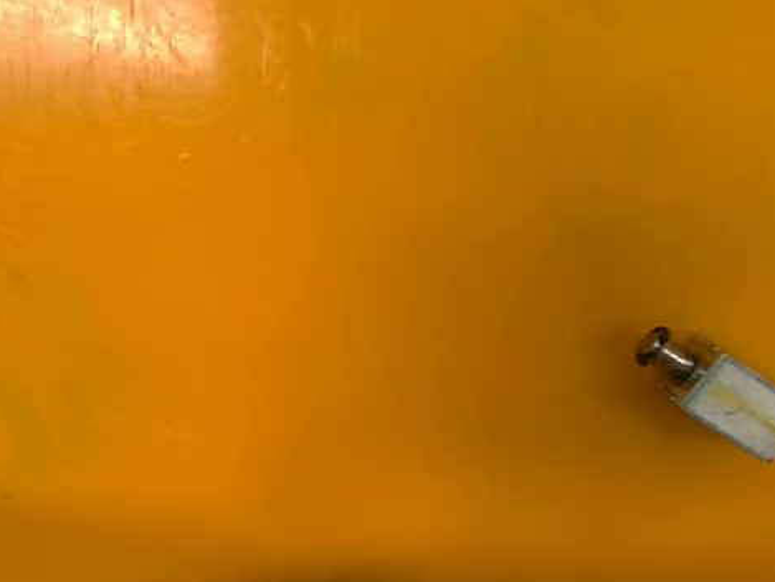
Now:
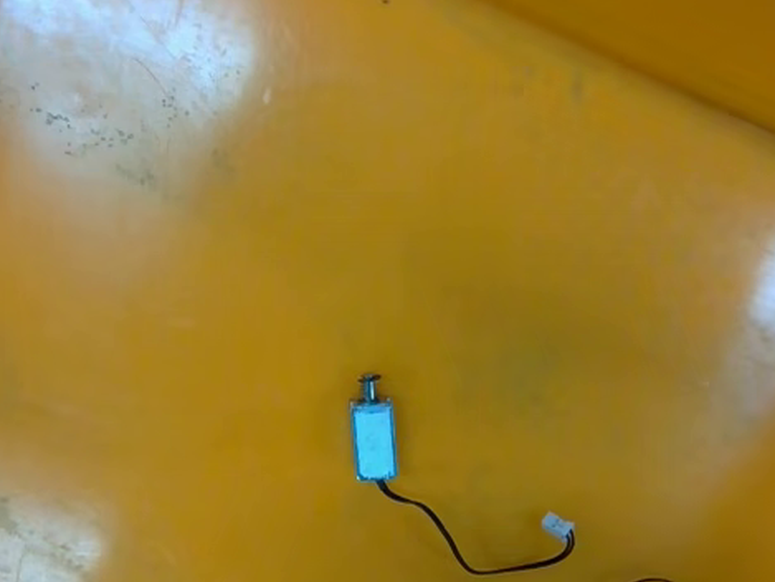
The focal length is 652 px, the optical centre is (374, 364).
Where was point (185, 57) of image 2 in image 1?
out of view
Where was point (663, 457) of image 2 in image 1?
out of view
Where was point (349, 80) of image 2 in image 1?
out of view
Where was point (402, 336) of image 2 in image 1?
out of view
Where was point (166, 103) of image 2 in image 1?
out of view
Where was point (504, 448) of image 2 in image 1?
out of view
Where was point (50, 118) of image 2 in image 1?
out of view
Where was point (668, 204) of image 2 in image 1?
out of view
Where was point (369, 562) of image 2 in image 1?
[402, 194]
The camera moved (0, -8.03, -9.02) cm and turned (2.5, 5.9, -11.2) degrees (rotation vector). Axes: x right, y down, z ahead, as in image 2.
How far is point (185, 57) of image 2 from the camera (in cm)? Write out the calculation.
Match in image 1: out of view, so can't triangulate
Estimated depth ≈ 15.3 cm
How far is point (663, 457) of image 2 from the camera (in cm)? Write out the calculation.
Match in image 1: out of view, so can't triangulate
Estimated depth ≈ 19.1 cm
